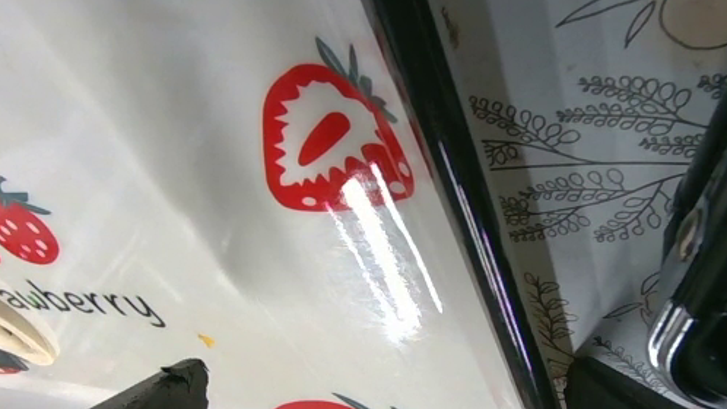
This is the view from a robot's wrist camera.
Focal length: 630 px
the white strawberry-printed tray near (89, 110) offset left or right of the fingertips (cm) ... 6.2 to the left
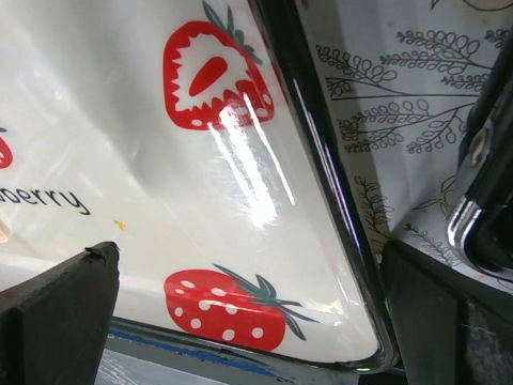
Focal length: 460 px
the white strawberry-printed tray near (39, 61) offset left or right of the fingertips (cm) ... 6.2 to the left
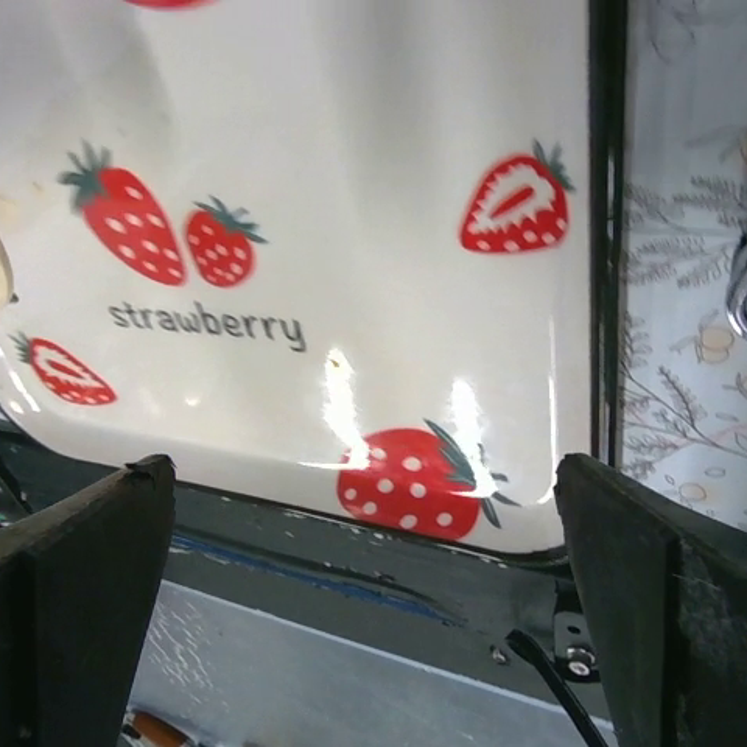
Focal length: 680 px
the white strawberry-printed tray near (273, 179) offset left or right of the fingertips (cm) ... 3.3 to the left
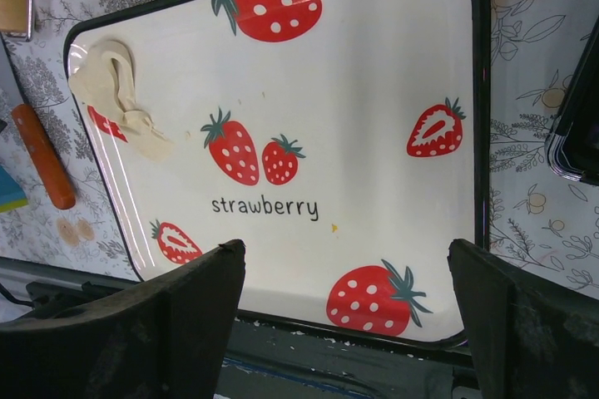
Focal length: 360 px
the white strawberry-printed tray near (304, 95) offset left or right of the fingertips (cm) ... 3.0 to the left
